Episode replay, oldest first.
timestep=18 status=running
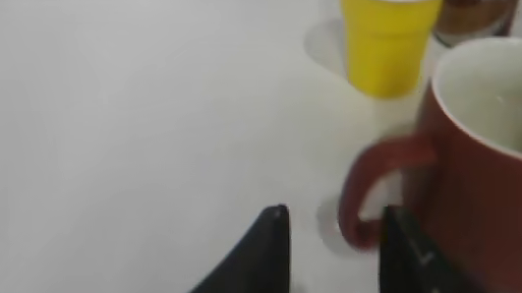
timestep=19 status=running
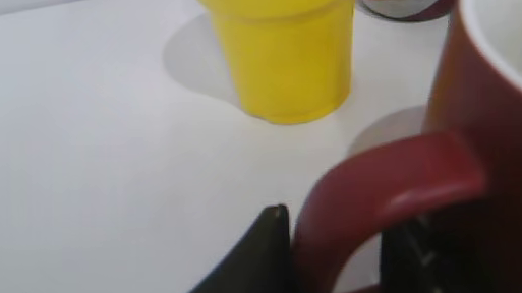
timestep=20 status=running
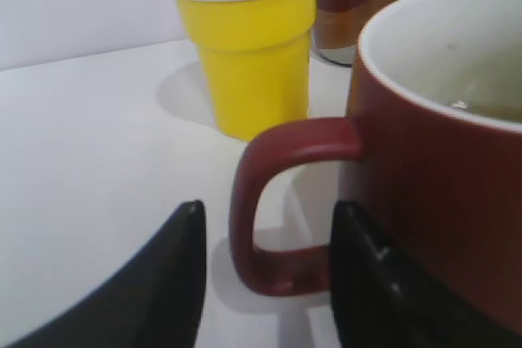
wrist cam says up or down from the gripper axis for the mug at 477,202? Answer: Up
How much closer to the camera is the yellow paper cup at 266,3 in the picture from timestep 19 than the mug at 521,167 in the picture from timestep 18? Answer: 2.7 centimetres
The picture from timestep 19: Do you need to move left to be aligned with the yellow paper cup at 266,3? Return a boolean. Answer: True
